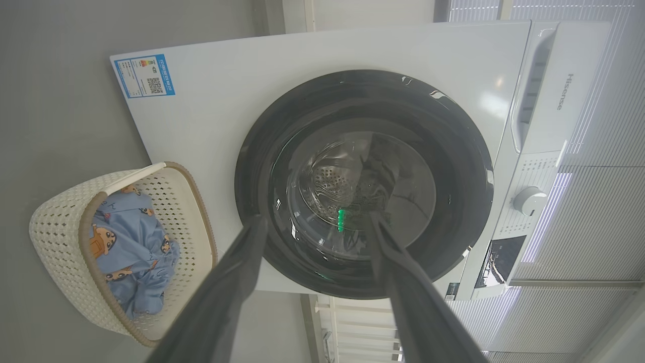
- From the camera, how far is point (485,170), in cm? Just the number.
= 41.7
- What's the depth of point (53,72) in this frame, in cm? Just the number.
= 35.9
- Measure the straight-line distance from point (329,346) to point (126,172). Measure in cm. Just the number.
= 252.8
- How far into the scene is point (329,346), counting from the camera, in cm? Just the number.
= 237.5
- Distance of point (311,153) from the lens, in cm? Just the number.
= 48.6
- how far away is point (485,170) from point (150,256)
Measure in cm. Just the number.
= 59.0
- For the log: distance between point (255,77) and point (311,153), in cm? Just the number.
= 16.4
